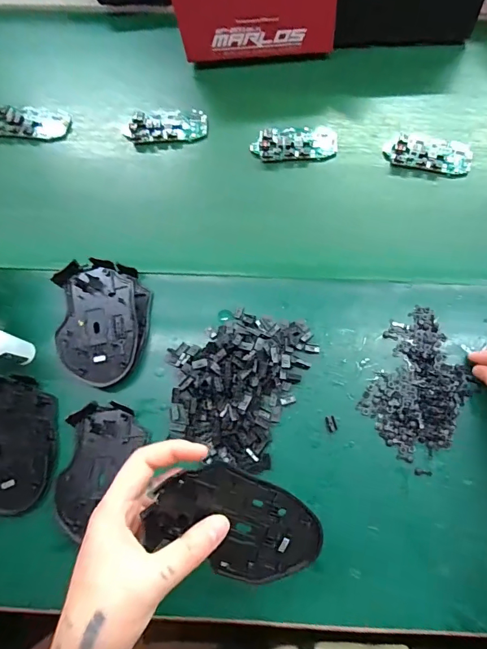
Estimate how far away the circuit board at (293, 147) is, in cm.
47.1
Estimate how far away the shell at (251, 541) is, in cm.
26.6
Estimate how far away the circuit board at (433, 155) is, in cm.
46.3
